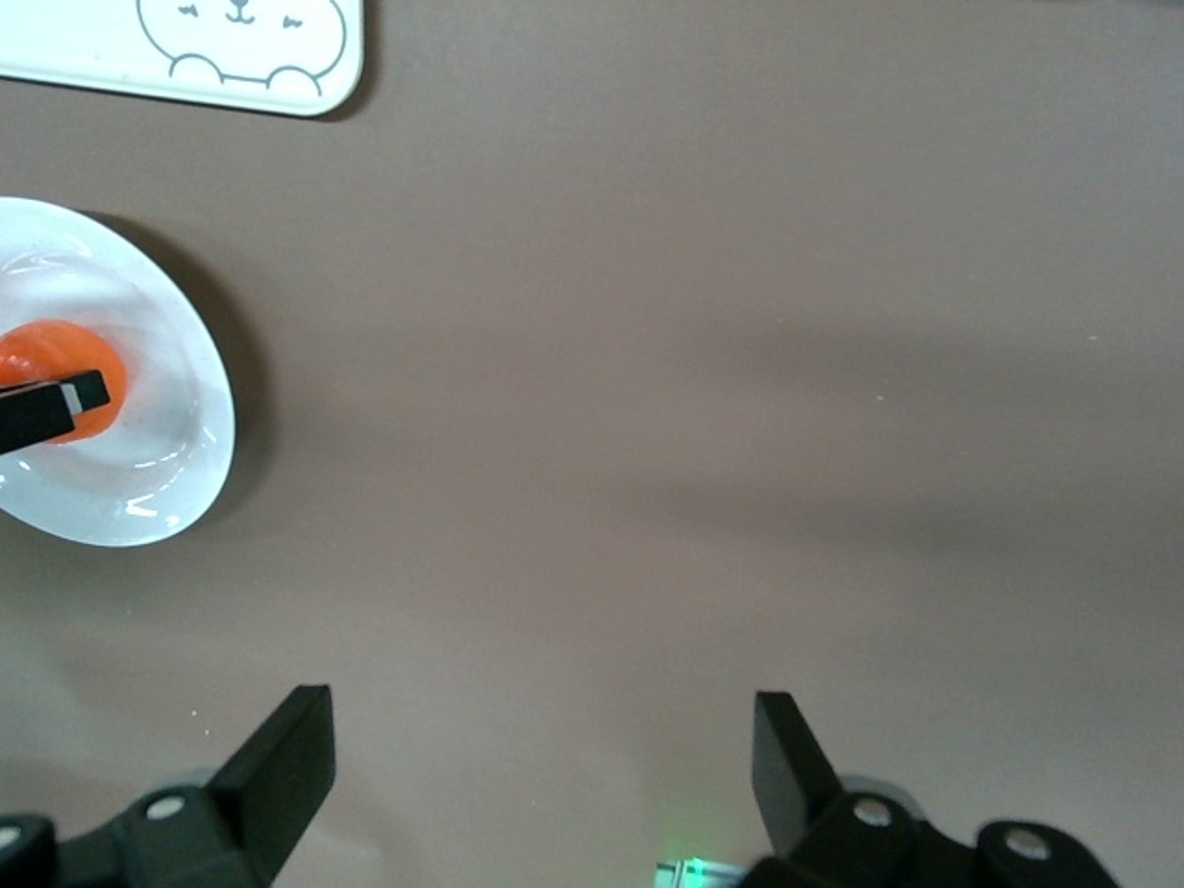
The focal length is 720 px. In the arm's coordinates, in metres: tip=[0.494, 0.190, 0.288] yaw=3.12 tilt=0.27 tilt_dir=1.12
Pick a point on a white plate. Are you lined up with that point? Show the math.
White plate: pixel (130, 485)
Going straight down, the gripper lands at: (628, 377)
Error right in the picture: about -0.340 m
Error up in the picture: about -0.080 m
Picture right, in the arm's axes = (cos(yaw), sin(yaw)) = (cos(3.12), sin(3.12)) = (-1.000, 0.022)
Picture up, in the arm's axes = (-sin(yaw), cos(yaw)) = (-0.022, -1.000)
Move = error right * picture right + error up * picture up = -0.340 * (-1.000, 0.022) + (-0.080) * (-0.022, -1.000) = (0.342, 0.073) m
New position = tip + move = (0.494, 0.190) + (0.342, 0.073) = (0.836, 0.263) m
Distance to move = sqrt(0.342^2 + 0.073^2) = 0.350 m
Lined up (within 0.02 m)? 0.350 >= 0.02, so no
